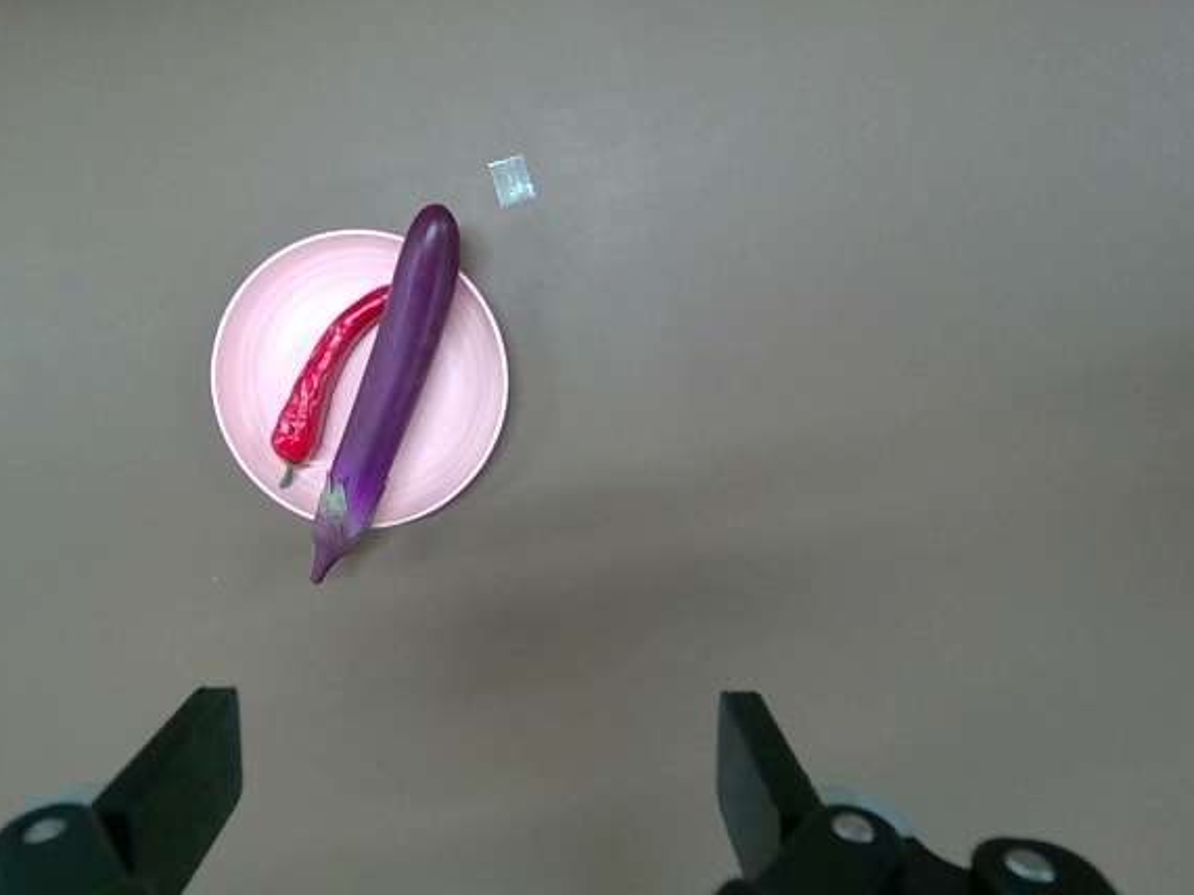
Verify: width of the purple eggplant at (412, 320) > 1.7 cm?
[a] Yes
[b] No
[a] Yes
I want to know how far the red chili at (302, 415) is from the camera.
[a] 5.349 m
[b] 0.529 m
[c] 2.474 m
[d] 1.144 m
[b] 0.529 m
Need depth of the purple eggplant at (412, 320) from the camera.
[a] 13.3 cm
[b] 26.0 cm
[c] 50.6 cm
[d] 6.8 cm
[c] 50.6 cm
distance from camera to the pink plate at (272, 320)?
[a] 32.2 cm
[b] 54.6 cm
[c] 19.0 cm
[b] 54.6 cm
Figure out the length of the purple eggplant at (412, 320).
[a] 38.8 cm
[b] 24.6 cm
[b] 24.6 cm
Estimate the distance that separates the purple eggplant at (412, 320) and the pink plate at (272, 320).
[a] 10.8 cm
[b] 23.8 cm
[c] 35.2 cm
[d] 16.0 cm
[a] 10.8 cm
